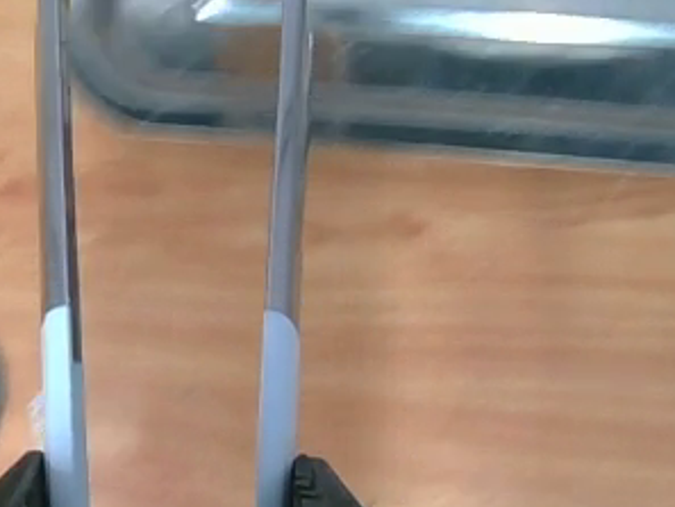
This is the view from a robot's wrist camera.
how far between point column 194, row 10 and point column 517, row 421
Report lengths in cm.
16.5

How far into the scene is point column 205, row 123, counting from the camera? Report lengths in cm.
31.2

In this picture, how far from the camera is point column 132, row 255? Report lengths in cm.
31.4

